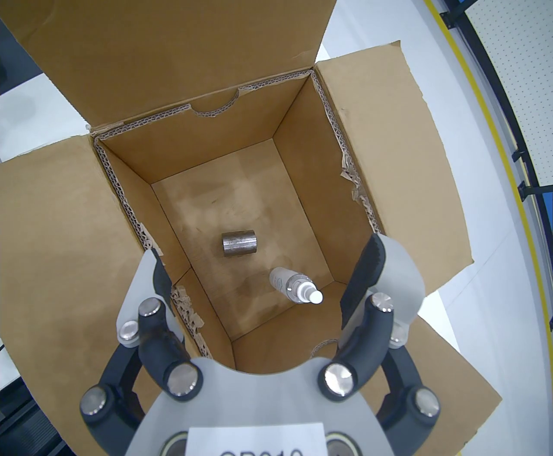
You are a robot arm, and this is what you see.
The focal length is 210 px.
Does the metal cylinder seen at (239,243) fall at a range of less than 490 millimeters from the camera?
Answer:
yes
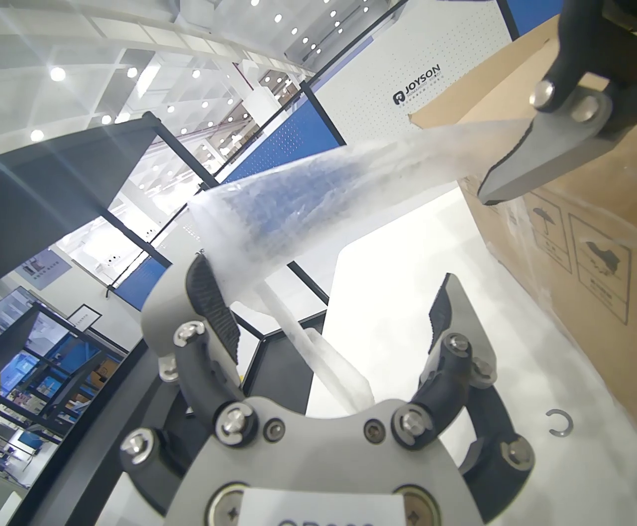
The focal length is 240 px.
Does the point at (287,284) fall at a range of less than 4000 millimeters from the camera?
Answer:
yes
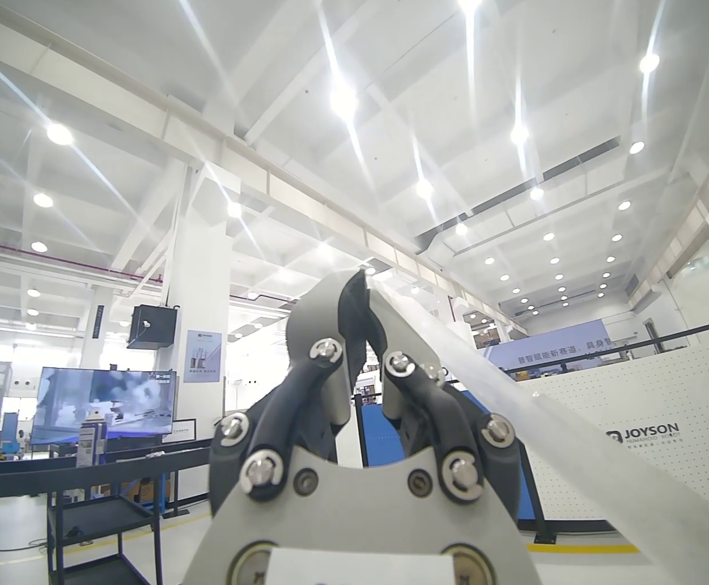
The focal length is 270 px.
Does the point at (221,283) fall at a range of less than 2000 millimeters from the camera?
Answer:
no
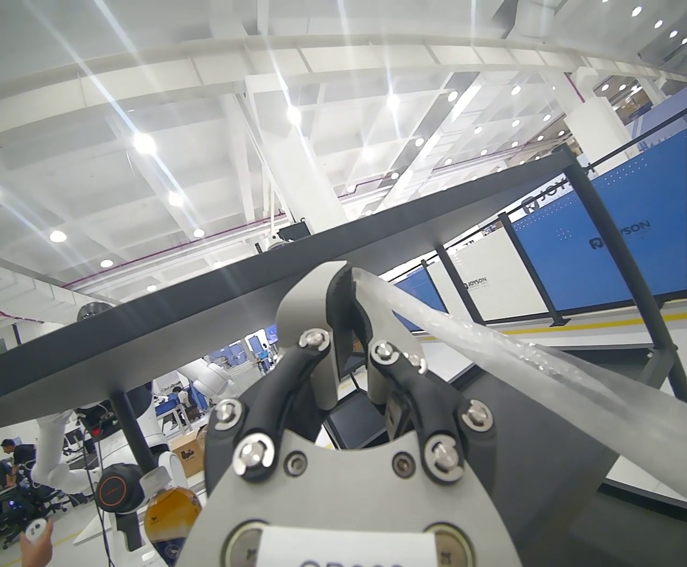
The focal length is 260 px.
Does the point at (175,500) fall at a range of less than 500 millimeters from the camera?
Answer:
yes
